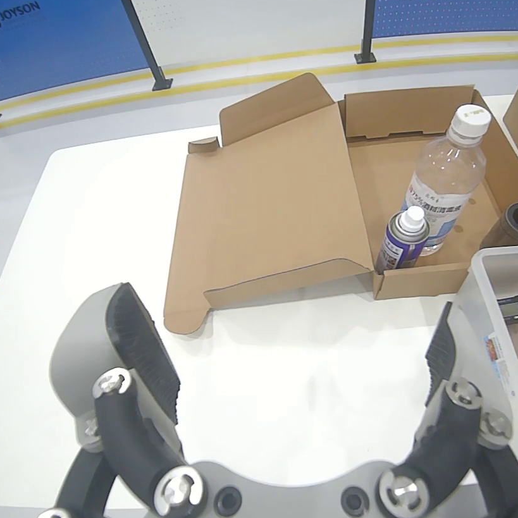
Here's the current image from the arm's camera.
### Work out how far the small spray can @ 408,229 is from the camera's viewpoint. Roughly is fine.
about 30 cm

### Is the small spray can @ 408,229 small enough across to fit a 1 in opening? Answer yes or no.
no

